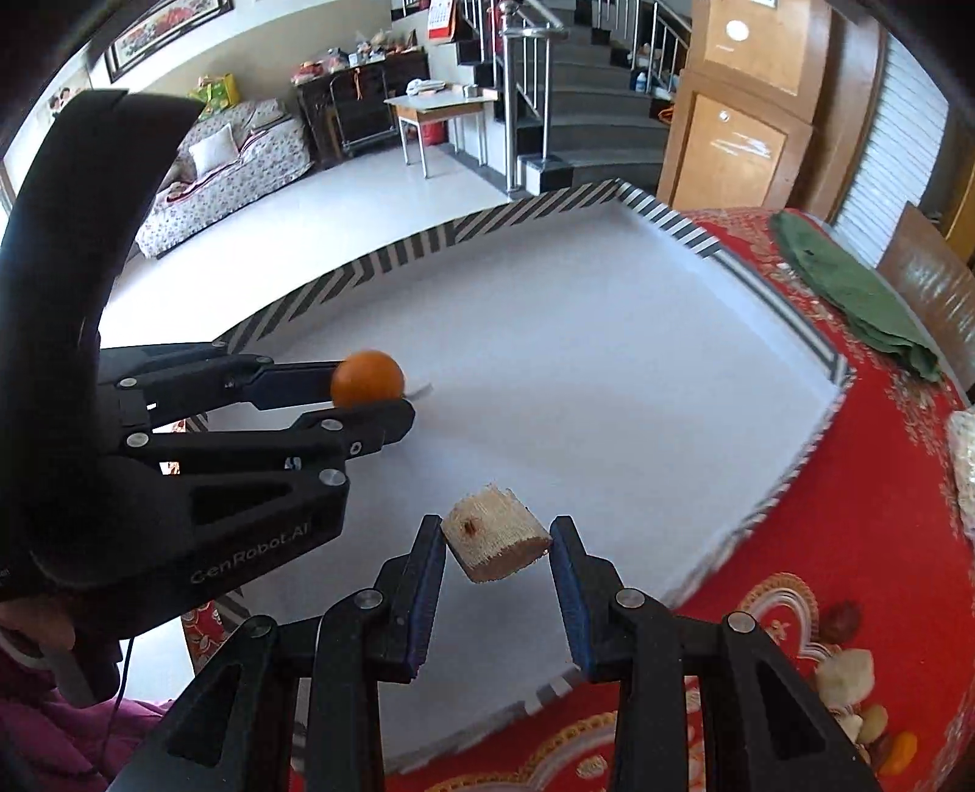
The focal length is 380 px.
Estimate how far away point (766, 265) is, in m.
0.24
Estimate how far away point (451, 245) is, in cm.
21.5
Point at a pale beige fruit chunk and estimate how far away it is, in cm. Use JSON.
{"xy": [495, 539], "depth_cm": 10.2}
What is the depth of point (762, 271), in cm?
23.9
